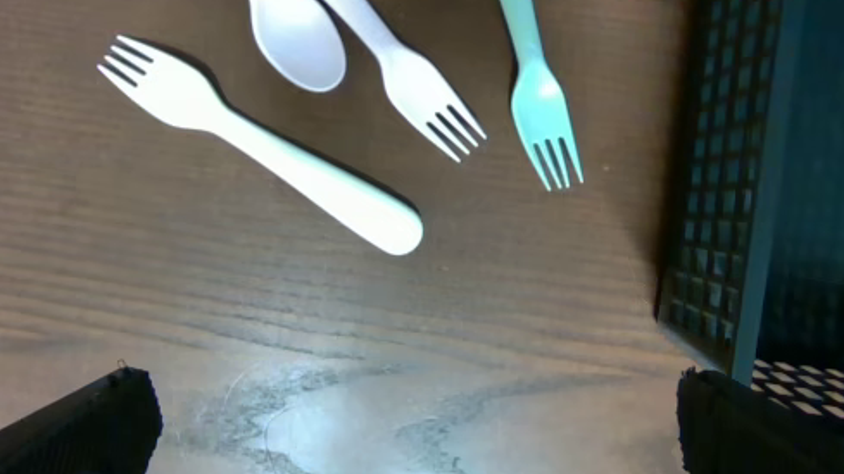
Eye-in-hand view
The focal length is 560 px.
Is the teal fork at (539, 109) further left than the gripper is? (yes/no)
No
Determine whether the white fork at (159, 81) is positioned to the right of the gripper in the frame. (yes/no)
No
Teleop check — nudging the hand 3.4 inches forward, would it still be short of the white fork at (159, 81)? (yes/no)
Yes
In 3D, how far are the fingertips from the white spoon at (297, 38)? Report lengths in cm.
19.2 centimeters
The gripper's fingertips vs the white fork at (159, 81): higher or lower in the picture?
Lower
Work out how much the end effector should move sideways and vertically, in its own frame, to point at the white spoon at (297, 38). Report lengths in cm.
Left by 4.9 centimeters; up by 2.8 centimeters
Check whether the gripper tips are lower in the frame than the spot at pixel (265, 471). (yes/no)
No
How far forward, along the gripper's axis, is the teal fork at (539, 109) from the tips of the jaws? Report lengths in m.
0.179 meters
